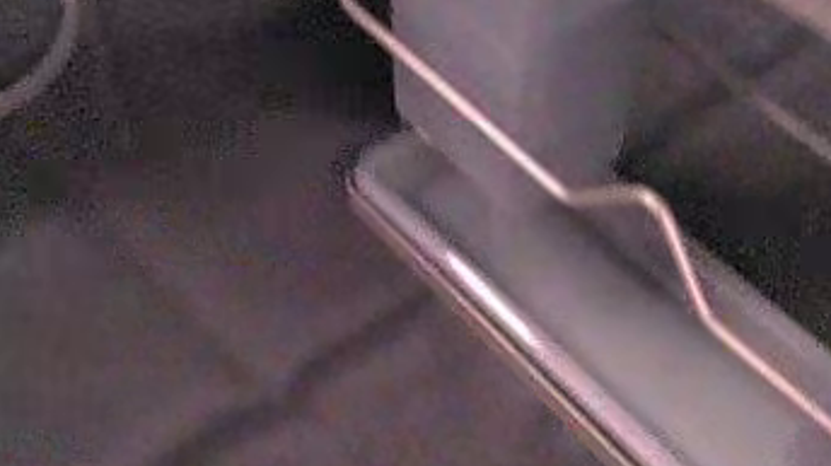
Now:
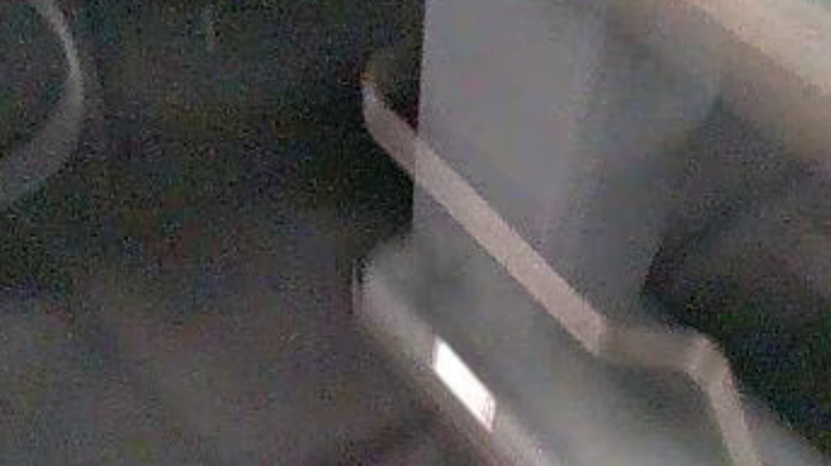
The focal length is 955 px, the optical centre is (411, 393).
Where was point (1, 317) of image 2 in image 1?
[19, 230]
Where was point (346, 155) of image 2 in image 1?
[338, 57]
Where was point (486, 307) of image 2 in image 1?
[472, 190]
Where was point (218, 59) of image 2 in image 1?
out of view
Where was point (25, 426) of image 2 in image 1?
[46, 327]
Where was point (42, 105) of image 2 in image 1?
[45, 29]
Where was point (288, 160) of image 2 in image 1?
[282, 66]
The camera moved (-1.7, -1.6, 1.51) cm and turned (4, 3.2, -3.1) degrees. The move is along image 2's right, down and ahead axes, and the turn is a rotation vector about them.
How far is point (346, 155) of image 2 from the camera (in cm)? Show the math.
Same point in image 1: (338, 57)
Lens distortion: small
With the camera's turn undone = (338, 57) rotated by (-4, -3.2, 3.1) degrees = (303, 124)
Disparity in x = 303 − 346 = -43 px
Pixels from centre = 303 − 411 = -108 px
Depth = (focal length × move right − pixels from centre × move ahead) ÷ disparity = (955 × (-1.7) − (-108) × 1.51) ÷ (-43) = (-1623.5 − (-163.08)) ÷ (-43) = -1460.42 ÷ (-43) = 34.0 cm
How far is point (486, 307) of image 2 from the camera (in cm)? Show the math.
Same point in image 1: (472, 190)
Lens distortion: small
With the camera's turn undone = (472, 190) rotated by (-4, -3.2, 3.1) degrees = (427, 261)
Disparity in x = 427 − 486 = -59 px
Pixels from centre = 427 − 411 = 16 px
Depth = (focal length × move right − pixels from centre × move ahead) ÷ disparity = (955 × (-1.7) − 16 × 1.51) ÷ (-59) = (-1623.5 − 24.16) ÷ (-59) = -1647.66 ÷ (-59) = 27.9 cm
